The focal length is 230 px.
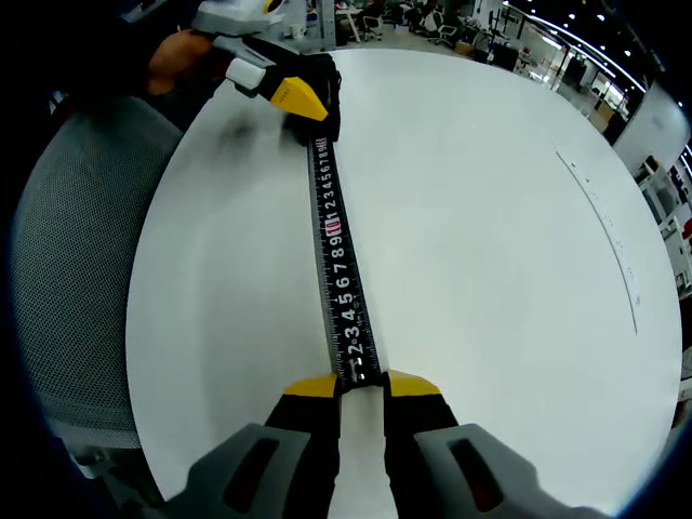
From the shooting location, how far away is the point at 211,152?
0.21m

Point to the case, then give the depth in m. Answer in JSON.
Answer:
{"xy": [321, 96], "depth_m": 0.159}

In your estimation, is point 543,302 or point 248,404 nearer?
point 248,404

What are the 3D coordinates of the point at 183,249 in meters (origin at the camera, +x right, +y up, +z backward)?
(-0.152, 0.014, -0.161)

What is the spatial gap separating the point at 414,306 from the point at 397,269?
0.03 m

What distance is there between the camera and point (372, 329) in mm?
135

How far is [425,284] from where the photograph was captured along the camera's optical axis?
0.479 feet

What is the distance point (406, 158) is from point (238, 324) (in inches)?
7.70

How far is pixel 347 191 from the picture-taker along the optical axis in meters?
0.18

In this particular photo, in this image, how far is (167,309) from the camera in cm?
14.0

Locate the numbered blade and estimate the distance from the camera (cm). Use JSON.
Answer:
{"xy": [337, 261], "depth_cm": 13.7}

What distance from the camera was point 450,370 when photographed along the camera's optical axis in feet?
0.41

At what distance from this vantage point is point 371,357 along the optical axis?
117 mm

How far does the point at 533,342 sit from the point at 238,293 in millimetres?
219

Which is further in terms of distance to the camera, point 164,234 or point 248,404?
point 164,234

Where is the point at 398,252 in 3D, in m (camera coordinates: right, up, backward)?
(0.030, 0.009, -0.155)

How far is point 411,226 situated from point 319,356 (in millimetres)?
110

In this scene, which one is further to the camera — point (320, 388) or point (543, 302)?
point (543, 302)

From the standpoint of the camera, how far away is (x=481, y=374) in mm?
121
